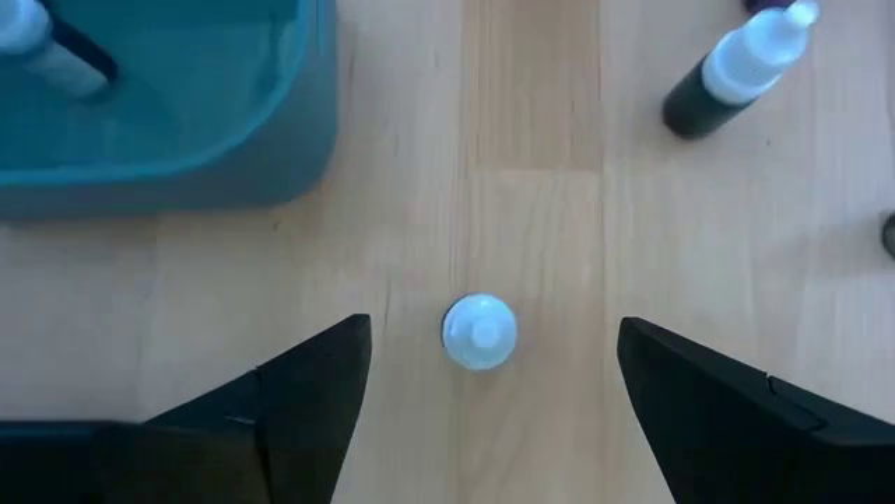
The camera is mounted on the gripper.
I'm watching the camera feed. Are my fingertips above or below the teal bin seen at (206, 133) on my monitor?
below

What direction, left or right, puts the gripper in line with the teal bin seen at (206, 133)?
left

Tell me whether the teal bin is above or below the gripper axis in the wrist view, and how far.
up 0.043 m

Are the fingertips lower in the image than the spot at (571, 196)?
yes

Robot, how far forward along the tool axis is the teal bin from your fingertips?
0.053 m

